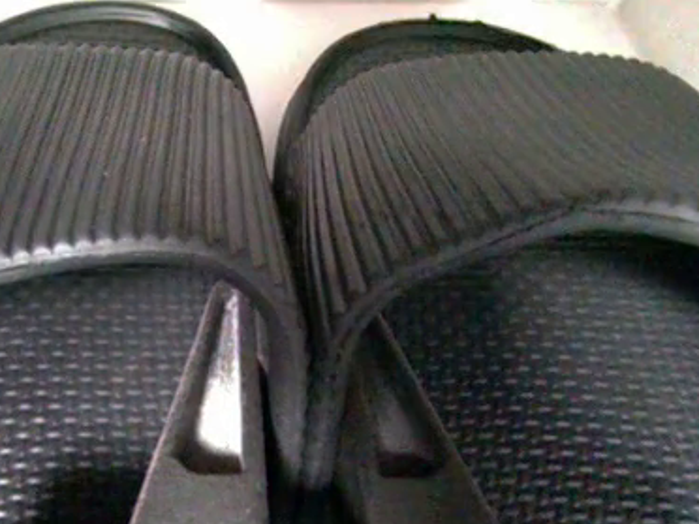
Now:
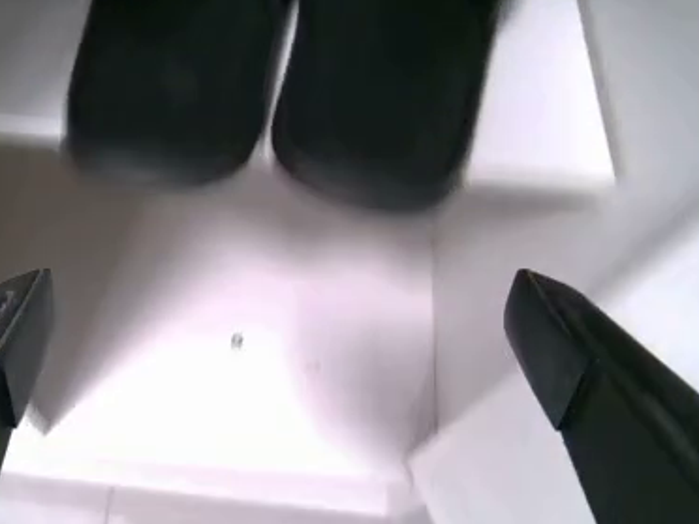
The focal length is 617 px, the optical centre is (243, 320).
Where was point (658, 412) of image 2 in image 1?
on the gripper
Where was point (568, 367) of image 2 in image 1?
on the gripper
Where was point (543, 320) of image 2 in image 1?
on the gripper
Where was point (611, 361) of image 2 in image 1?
on the gripper
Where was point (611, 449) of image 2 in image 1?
on the gripper
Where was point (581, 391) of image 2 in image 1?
on the gripper
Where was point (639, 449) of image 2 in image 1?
on the gripper
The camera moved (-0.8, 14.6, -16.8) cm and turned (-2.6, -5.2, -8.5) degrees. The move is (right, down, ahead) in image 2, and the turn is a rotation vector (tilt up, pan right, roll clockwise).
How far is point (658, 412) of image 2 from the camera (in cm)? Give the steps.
Match in image 1: it moves with the camera, so can't triangulate
Depth ≈ 8.4 cm
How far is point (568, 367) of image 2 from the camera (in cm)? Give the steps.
Match in image 1: it moves with the camera, so can't triangulate
Depth ≈ 10.3 cm
